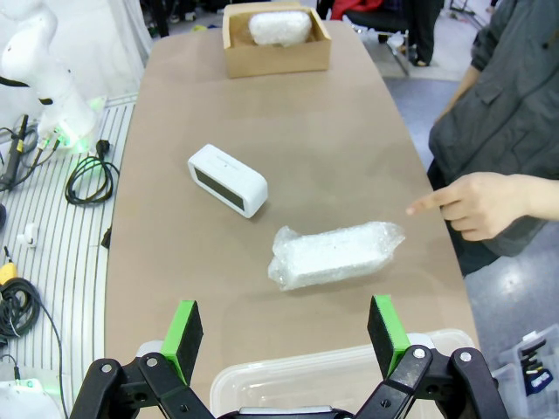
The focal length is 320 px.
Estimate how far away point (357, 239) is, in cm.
42.8
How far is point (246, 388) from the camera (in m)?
0.402
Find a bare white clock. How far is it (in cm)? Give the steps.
Location: (228, 180)
Opposite edges: (193, 155), (263, 203)
Apparent size = √((263 - 193)² + (203 - 155)²) = 85 px
Actual size ≈ 14.0 cm
Distance = focal length × actual size / apparent size = 320 × 14.0 / 85 = 52.7 cm
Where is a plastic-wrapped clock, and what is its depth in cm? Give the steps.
Location: (336, 255)
Opposite edges: (272, 259), (393, 252)
Apparent size = √((393 - 272)² + (259 - 252)²) = 121 px
Actual size ≈ 16.6 cm
Distance = focal length × actual size / apparent size = 320 × 16.6 / 121 = 43.9 cm
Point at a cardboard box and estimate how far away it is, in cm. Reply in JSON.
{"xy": [277, 59], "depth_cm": 67.1}
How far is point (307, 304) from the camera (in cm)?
46.4
